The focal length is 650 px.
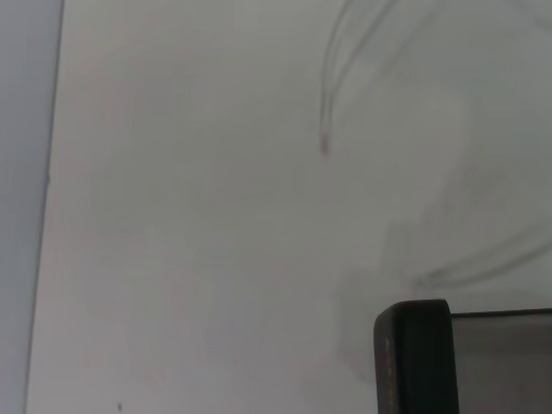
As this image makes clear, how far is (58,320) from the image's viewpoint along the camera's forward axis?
14.95 inches

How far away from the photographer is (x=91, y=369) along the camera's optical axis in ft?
1.186

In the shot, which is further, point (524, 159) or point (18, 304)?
point (18, 304)

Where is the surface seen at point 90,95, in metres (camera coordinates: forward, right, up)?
(0.401, -0.113, 0.068)

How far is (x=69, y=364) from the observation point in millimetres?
370

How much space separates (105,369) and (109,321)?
0.085ft

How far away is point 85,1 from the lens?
1.373ft

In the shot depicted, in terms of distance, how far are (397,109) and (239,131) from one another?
8.5 centimetres

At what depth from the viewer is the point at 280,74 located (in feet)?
1.131

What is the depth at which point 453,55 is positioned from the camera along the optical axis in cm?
30.8

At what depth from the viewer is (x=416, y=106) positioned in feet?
1.019

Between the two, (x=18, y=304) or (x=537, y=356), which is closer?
(x=537, y=356)

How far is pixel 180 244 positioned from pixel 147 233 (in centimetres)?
2.4

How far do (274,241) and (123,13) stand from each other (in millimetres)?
180

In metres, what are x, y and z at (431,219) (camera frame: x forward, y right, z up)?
(0.298, 0.071, -0.006)

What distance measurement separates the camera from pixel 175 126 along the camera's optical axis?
36.8 cm

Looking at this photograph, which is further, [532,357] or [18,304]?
[18,304]

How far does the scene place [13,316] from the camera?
366 mm

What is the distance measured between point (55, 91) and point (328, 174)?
0.186 metres

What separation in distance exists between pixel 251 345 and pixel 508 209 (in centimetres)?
13.5

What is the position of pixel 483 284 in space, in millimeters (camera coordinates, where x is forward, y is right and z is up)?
(284, 90, -33)
